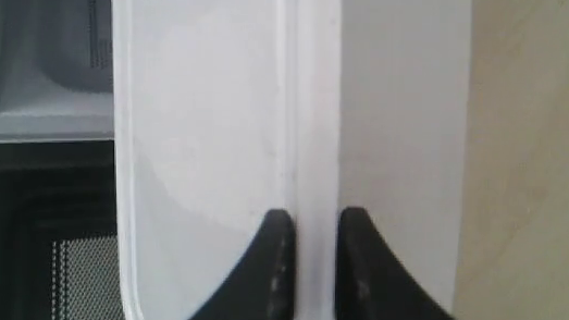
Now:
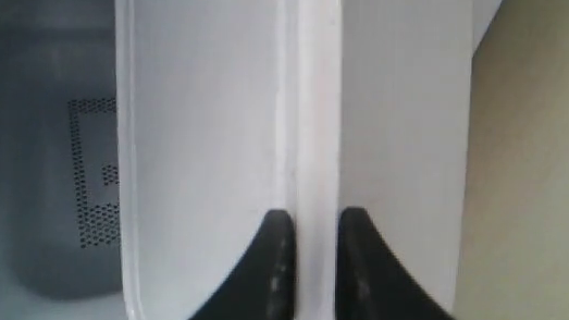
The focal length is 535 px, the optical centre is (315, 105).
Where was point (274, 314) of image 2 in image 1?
on the gripper
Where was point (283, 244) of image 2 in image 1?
on the gripper
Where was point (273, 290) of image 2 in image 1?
on the gripper
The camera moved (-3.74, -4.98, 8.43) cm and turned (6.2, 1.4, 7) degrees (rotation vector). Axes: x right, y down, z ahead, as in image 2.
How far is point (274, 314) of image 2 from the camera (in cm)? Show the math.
Same point in image 1: it moves with the camera, so can't triangulate
Depth: about 7.8 cm
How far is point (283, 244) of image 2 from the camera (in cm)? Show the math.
Same point in image 1: it moves with the camera, so can't triangulate
Depth: about 9.8 cm
